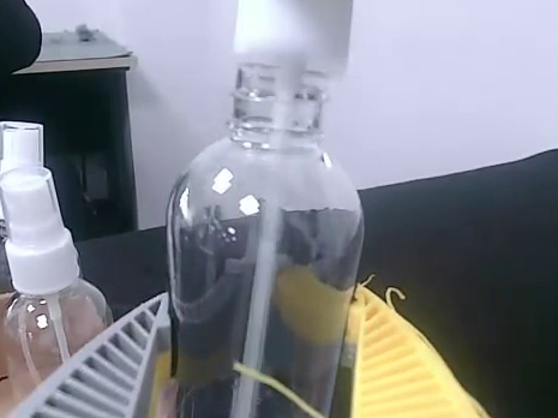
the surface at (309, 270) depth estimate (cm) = 11
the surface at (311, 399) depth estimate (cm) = 12
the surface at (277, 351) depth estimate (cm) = 11
